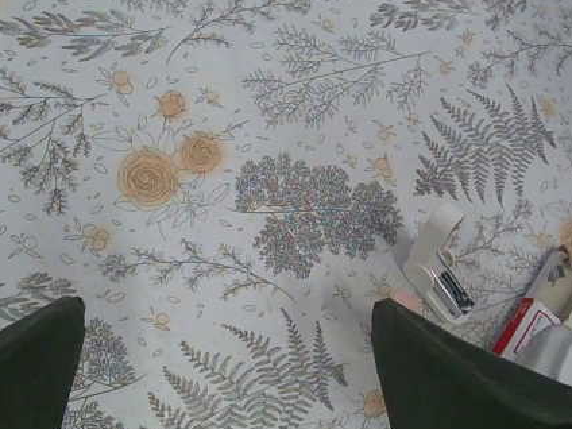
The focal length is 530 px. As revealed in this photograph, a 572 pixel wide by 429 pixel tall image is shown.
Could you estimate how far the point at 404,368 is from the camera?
0.402 ft

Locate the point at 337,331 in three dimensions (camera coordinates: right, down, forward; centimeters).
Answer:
(3.6, 8.2, 37.0)

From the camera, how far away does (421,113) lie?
43.5 cm

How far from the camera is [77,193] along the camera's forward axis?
1.064ft

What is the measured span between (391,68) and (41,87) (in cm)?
26.6

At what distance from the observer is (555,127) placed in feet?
1.593

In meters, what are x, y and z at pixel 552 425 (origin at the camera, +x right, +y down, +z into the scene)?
(0.033, 0.026, 0.067)

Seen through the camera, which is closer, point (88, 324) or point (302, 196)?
point (88, 324)

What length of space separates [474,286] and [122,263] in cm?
26.8

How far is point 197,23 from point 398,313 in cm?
31.2

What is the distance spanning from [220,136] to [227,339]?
13.9cm

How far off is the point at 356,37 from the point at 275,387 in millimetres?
276

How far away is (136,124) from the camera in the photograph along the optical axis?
13.70 inches

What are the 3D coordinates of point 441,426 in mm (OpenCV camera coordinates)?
(30, 41, 101)

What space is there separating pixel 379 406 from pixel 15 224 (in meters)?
0.272

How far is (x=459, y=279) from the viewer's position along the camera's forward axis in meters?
0.415

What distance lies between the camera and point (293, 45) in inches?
15.97

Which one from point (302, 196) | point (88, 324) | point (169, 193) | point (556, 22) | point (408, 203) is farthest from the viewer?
point (556, 22)

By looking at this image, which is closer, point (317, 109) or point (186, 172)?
point (186, 172)

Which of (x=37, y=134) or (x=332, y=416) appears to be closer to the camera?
(x=37, y=134)

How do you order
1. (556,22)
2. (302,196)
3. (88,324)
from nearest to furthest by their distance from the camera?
1. (88,324)
2. (302,196)
3. (556,22)

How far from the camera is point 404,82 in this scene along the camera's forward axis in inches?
17.16

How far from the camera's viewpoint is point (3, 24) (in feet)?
1.081
